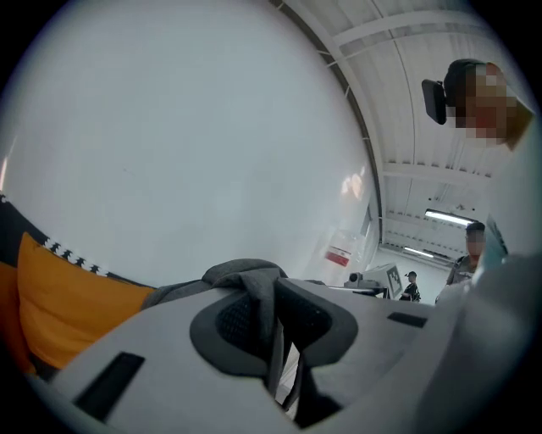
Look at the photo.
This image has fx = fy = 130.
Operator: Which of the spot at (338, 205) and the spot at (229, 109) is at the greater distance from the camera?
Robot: the spot at (338, 205)
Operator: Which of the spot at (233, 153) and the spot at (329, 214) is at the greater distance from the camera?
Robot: the spot at (329, 214)
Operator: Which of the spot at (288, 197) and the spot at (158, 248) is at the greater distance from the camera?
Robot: the spot at (288, 197)
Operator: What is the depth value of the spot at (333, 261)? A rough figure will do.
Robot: 32 in
